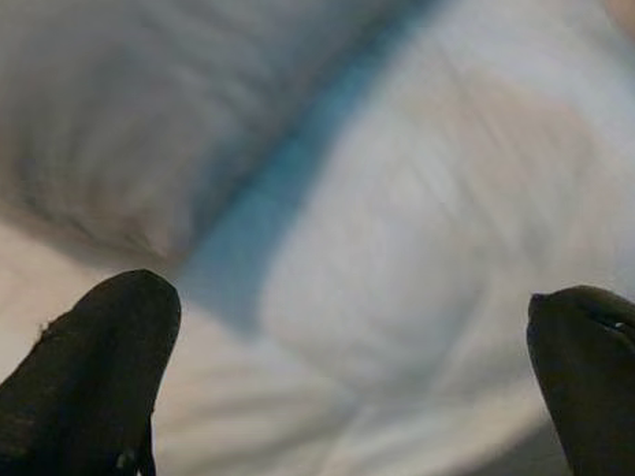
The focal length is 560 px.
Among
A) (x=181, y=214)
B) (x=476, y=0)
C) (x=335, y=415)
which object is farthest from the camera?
(x=476, y=0)

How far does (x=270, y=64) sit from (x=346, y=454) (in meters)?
0.212

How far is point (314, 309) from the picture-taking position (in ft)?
1.032

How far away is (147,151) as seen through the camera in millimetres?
253

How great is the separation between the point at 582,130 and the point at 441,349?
0.166 meters

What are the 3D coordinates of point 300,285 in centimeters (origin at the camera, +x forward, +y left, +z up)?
(32.2, 1.0, -2.8)

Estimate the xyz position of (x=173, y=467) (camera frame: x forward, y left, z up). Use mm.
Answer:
(292, 78, -124)

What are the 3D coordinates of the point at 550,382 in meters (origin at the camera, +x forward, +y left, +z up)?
(0.093, -0.039, -0.024)

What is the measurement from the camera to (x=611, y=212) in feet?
1.070

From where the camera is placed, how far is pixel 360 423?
0.296 m

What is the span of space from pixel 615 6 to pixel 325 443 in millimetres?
367

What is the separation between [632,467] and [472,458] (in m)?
0.241

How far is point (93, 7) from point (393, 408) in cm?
25.3

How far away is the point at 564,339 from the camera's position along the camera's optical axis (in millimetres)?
91

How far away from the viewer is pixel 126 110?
0.841ft

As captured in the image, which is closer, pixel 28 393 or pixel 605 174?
pixel 28 393

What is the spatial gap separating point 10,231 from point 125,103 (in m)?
0.179

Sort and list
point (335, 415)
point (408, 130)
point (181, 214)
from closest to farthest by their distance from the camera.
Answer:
point (181, 214) → point (335, 415) → point (408, 130)

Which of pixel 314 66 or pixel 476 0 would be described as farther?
pixel 476 0

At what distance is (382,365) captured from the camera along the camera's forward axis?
30.2 cm

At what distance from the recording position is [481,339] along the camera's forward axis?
30.6 cm

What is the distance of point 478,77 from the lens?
1.295ft

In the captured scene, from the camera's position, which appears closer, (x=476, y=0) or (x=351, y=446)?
(x=351, y=446)
